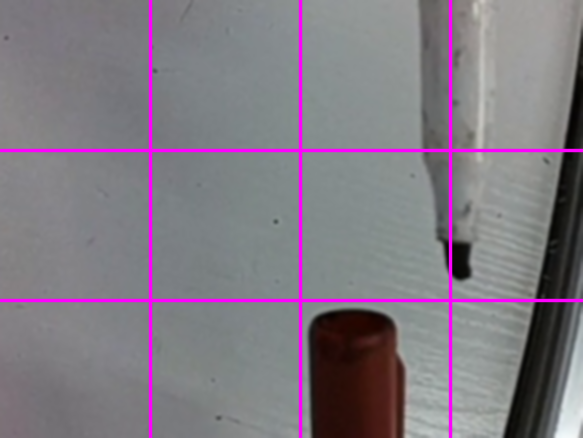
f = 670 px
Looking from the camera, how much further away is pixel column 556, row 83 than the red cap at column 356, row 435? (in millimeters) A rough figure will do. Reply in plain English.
Along the viewing axis, pixel column 556, row 83 lies beyond the red cap at column 356, row 435 by 160 millimeters.
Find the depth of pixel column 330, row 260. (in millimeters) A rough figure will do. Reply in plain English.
In this image, the depth of pixel column 330, row 260 is roughly 209 millimeters.
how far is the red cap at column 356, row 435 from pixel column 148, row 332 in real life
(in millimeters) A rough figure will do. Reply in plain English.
The segment joining pixel column 148, row 332 and the red cap at column 356, row 435 has a length of 129 millimeters.
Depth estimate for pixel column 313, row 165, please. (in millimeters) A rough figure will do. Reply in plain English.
Along the camera's viewing axis, pixel column 313, row 165 is 219 millimeters out.
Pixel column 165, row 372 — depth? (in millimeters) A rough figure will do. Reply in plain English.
The distance from the camera to pixel column 165, row 372 is 193 millimeters.
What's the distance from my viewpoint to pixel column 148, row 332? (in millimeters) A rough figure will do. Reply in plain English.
The camera is separated from pixel column 148, row 332 by 197 millimeters.
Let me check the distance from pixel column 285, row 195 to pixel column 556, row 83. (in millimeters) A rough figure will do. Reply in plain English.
From pixel column 285, row 195 to pixel column 556, row 83 it is 115 millimeters.
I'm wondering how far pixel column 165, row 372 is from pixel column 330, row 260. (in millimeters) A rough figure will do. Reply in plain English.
Measured in 3D, the distance from pixel column 330, row 260 to pixel column 165, row 372 is 61 millimeters.
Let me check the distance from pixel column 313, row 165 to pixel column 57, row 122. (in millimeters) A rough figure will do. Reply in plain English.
The 3D distance between pixel column 313, row 165 and pixel column 57, row 122 comes to 88 millimeters.
